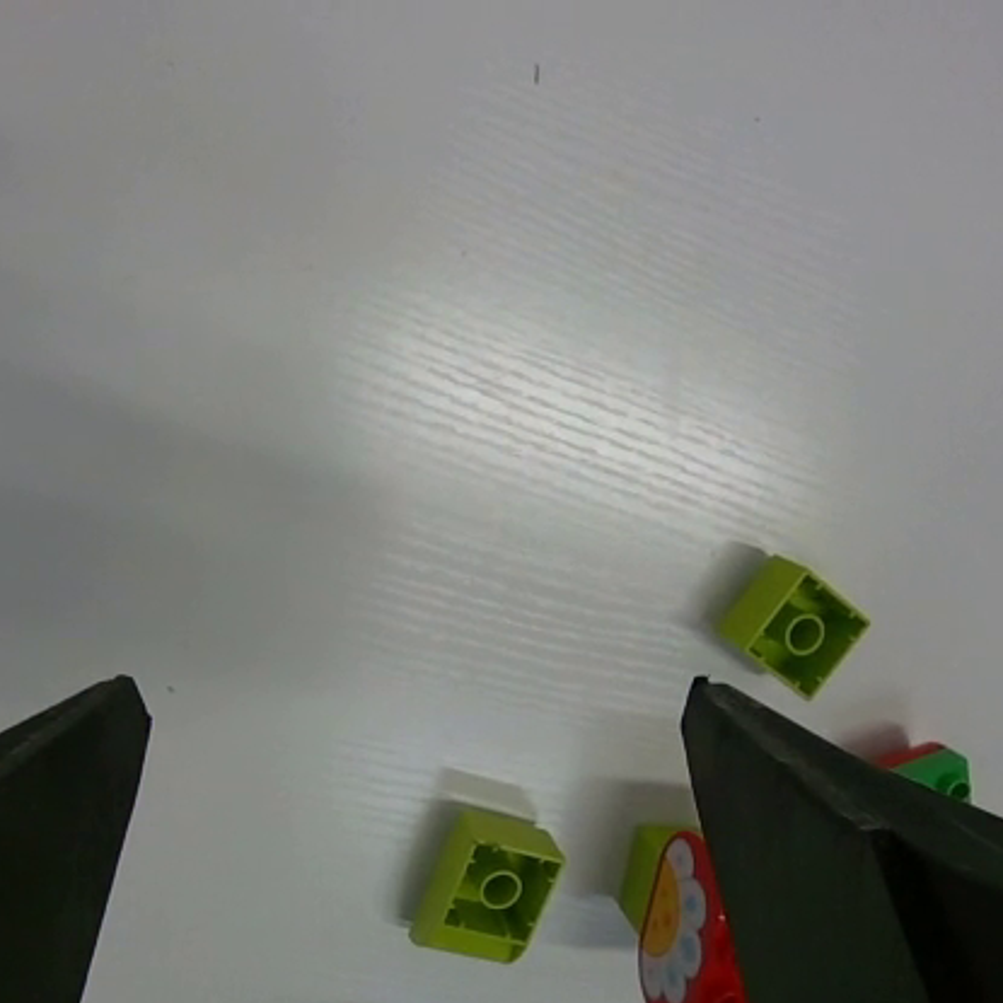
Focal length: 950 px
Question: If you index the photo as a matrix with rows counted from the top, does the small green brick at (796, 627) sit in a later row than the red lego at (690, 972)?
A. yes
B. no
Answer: B

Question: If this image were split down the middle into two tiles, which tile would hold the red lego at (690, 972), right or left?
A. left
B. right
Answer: B

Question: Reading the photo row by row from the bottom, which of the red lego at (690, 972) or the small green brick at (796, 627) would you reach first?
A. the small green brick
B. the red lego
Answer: B

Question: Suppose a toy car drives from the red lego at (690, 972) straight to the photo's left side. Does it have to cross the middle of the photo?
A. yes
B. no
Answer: A

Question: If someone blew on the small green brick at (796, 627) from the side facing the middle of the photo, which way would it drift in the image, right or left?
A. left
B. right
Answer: B

